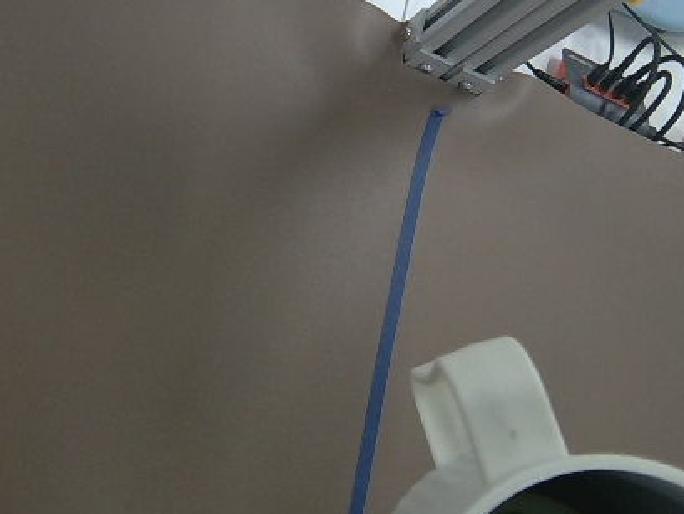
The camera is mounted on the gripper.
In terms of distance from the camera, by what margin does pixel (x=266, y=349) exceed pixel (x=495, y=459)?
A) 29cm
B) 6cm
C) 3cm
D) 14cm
A
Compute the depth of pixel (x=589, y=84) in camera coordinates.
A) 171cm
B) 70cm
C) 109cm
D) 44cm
B
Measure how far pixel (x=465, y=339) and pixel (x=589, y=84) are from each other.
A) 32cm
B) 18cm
A
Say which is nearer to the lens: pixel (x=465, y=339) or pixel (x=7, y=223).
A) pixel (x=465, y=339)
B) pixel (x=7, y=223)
B
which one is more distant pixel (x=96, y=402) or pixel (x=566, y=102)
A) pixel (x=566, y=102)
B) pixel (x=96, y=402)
A
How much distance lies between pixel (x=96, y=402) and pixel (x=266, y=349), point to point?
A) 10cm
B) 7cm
A
